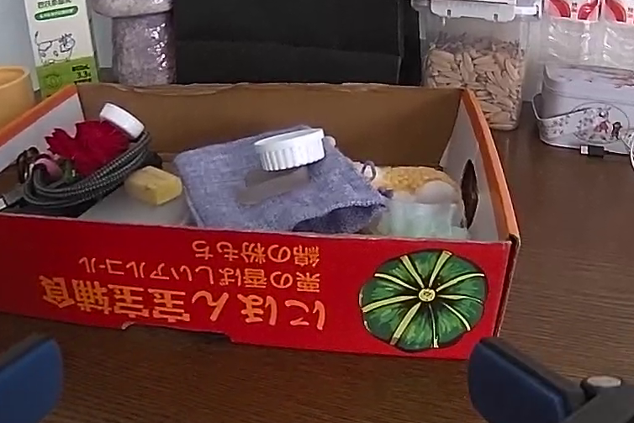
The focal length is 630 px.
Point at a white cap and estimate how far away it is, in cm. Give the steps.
Location: (287, 150)
Edges: (258, 158), (323, 140)
Span in the image = sqrt((323 - 258)^2 + (158 - 140)^2) = 67 px
Real span ≈ 3.9 cm
Depth = focal length * real span / span in the image = 630 * 3.9 / 67 = 36.7 cm
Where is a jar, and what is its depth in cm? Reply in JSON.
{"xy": [473, 44], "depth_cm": 54.9}
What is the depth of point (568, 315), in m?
0.320
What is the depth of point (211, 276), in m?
0.298
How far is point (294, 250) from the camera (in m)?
0.281
